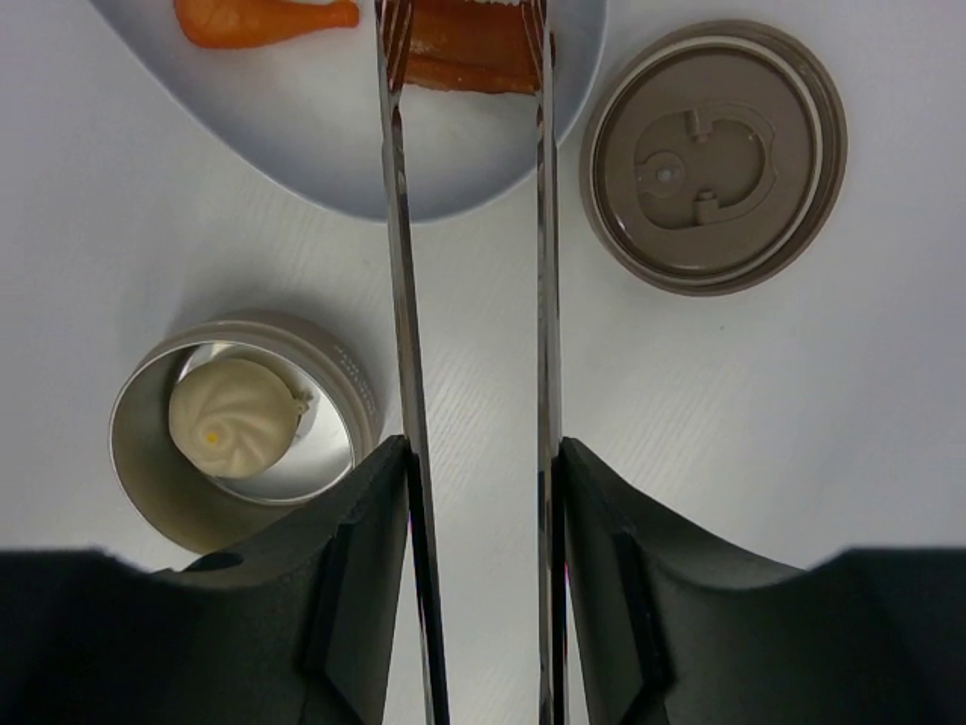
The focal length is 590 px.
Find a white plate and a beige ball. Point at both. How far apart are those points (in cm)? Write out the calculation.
White plate: at (293, 104), depth: about 25.6 cm
Beige ball: at (233, 411), depth: about 26.8 cm
Gap in the image plane: about 13.8 cm
Depth gap = 26.8 - 25.6 = 1.2 cm
Distance = sqrt(gap in the image plane^2 + depth gap^2) = sqrt(13.8^2 + 1.2^2) = 13.9 cm
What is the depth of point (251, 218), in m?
0.28
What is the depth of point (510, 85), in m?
0.24
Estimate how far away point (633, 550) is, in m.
0.08
